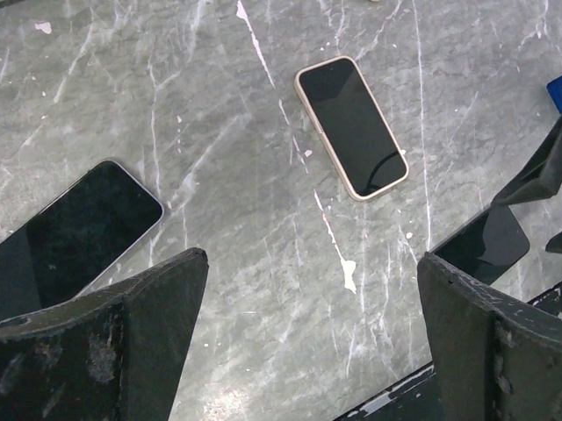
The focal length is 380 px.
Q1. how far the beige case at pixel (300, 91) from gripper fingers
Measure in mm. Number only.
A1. 283

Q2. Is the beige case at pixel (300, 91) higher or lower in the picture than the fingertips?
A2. Higher.

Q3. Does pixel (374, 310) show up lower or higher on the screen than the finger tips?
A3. Lower.

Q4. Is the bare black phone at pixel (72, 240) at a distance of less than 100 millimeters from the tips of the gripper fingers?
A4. No.

